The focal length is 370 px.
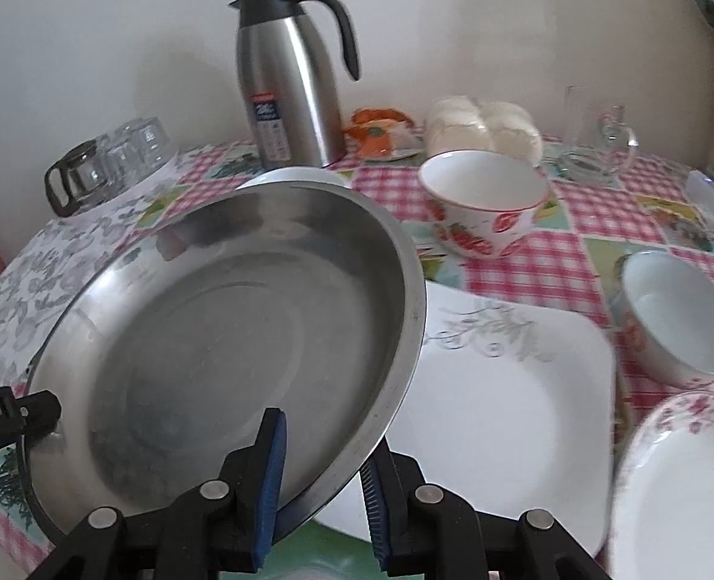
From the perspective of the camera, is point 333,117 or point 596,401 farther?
point 333,117

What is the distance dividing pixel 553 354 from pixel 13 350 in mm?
541

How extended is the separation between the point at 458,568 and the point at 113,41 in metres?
0.894

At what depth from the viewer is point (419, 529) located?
0.068 metres

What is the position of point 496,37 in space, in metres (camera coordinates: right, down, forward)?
(0.238, -0.416, 0.473)

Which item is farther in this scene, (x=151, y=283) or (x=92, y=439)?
(x=151, y=283)

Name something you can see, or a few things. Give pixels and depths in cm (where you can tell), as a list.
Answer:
- glass mug (598, 137)
- small white bowl (679, 315)
- large round steel plate (226, 358): 17.9 cm
- floral round plate (691, 515)
- square white plate (504, 412): 20.2 cm
- steel thermos jug (290, 79): 40.3 cm

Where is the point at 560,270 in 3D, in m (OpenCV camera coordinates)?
(0.181, -0.021, 0.294)

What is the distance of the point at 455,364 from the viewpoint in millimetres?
230

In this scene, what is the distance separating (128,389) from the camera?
0.584 feet

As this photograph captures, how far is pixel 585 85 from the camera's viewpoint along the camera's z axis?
19.05 inches

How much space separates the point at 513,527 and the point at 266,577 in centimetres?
14.5

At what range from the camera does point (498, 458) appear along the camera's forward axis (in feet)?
0.593

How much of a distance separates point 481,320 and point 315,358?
0.127 meters

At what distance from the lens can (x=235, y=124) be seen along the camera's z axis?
0.639 metres

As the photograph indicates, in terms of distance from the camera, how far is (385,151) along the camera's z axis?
450 mm

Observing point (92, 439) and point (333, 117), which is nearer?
point (92, 439)

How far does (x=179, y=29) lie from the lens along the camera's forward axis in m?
0.510
